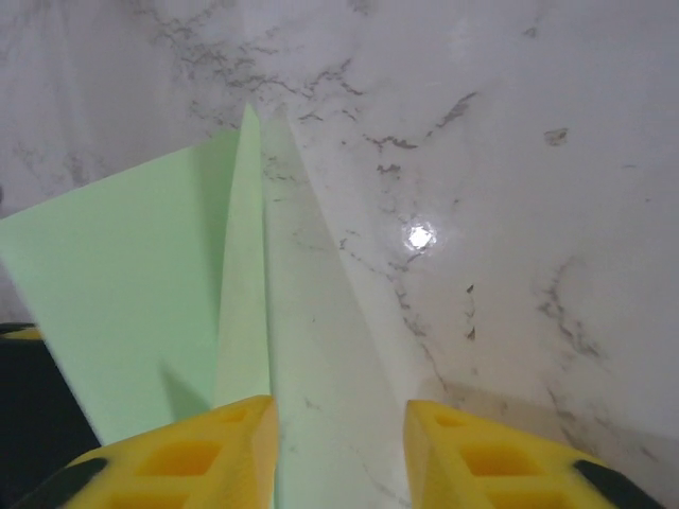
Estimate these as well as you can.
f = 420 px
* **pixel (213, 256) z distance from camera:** 0.15 m
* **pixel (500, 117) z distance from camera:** 0.09 m
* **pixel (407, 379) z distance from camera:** 0.11 m
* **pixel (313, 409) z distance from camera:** 0.13 m
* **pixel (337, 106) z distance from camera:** 0.12 m
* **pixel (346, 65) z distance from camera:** 0.11 m
